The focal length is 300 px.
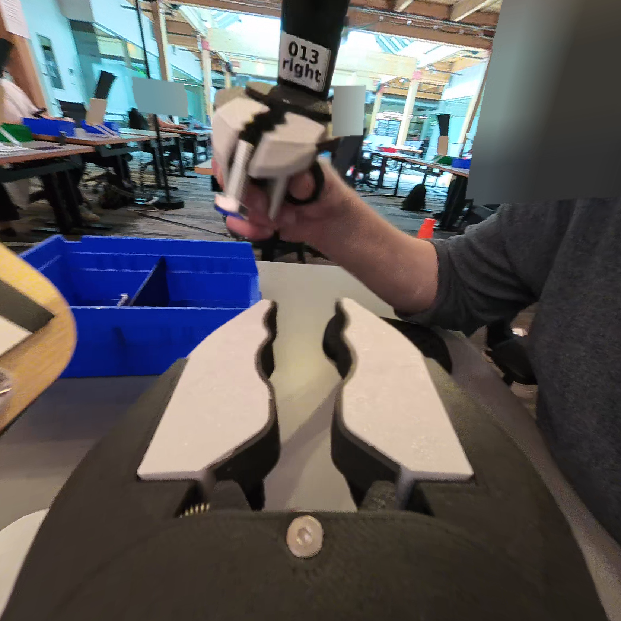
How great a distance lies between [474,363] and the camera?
0.448 m

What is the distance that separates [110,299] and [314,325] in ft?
1.098

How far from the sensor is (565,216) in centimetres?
31.2

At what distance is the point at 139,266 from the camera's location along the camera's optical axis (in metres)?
0.477

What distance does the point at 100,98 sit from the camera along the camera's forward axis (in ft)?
9.128

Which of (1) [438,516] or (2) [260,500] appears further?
(2) [260,500]

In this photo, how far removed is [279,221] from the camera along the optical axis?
285 millimetres

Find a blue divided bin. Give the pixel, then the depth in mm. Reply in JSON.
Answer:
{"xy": [150, 330], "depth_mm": 314}

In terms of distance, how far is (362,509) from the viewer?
53 mm

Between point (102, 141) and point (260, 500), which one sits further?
point (102, 141)

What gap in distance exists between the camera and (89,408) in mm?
309

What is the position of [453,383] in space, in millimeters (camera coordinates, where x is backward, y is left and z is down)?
(-83, -40, 21)

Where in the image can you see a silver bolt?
(121, 301)

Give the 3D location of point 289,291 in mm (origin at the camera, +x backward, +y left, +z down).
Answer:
(-587, 42, -35)

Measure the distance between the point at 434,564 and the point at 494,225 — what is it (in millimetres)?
421

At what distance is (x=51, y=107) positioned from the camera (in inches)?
154.20

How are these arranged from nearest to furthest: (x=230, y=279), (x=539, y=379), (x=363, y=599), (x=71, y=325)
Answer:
(x=363, y=599)
(x=71, y=325)
(x=539, y=379)
(x=230, y=279)

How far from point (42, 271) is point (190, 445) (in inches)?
18.83

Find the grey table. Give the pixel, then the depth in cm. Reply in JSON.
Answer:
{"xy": [309, 280], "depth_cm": 64.2}

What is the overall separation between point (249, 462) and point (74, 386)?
37.1 centimetres
